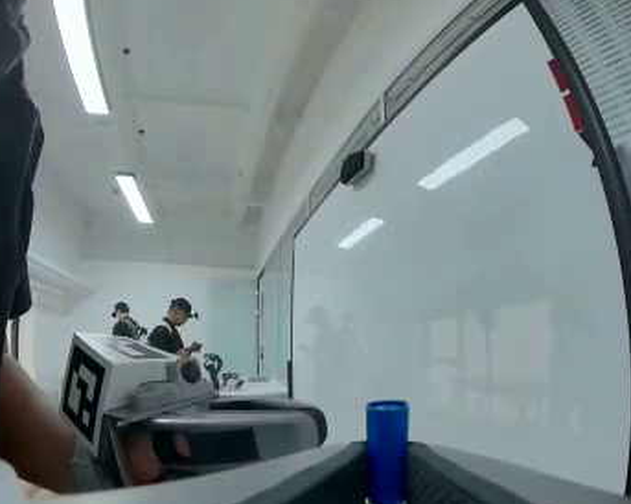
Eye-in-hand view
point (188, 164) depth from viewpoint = 357.4cm
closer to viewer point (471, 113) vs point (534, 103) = point (534, 103)
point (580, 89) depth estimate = 20.7cm
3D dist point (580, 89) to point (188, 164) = 397.2cm
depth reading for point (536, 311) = 23.5cm
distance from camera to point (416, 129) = 51.4cm
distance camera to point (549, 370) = 20.3cm
